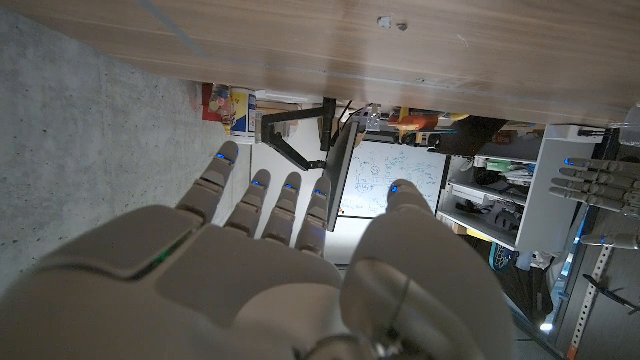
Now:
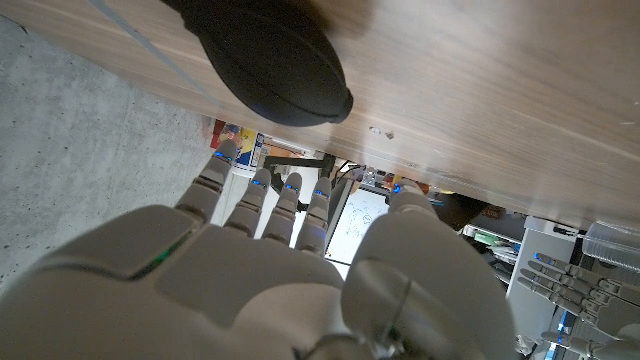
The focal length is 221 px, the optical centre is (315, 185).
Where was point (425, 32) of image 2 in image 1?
out of view
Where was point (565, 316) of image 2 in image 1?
[583, 224]
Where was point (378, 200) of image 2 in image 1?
[384, 148]
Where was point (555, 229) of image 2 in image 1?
[580, 132]
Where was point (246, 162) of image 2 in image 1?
[243, 128]
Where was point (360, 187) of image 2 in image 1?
[364, 139]
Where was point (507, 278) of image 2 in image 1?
[522, 200]
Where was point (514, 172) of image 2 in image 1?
[555, 43]
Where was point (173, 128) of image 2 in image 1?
[158, 102]
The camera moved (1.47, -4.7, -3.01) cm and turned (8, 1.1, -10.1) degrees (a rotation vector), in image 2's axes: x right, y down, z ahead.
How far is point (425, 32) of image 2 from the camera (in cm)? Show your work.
Match in image 1: out of view, so can't triangulate
Depth by eye ≈ 10.5 cm
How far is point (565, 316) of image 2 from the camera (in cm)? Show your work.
Match in image 1: (583, 224)
Lens distortion: small, but non-square pixels can throw off triangulation
Depth by eye ≈ 171.6 cm
